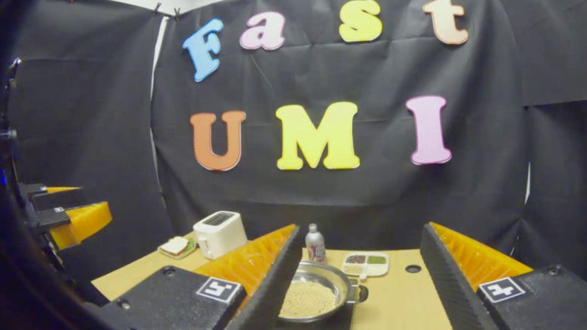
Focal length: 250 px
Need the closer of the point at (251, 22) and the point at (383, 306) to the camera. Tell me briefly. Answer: the point at (383, 306)
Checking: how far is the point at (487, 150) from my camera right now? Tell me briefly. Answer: Roughly 68.7 centimetres from the viewpoint.
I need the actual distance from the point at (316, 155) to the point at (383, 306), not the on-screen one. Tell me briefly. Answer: Close to 62.6 centimetres.
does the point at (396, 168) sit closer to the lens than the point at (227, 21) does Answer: yep
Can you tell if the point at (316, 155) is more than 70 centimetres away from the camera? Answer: yep
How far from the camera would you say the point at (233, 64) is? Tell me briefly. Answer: 97.8 centimetres from the camera.
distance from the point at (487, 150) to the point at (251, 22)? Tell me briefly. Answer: Straight line: 120.4 centimetres.
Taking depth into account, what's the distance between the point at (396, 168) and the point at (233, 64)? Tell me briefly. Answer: Roughly 84.9 centimetres.
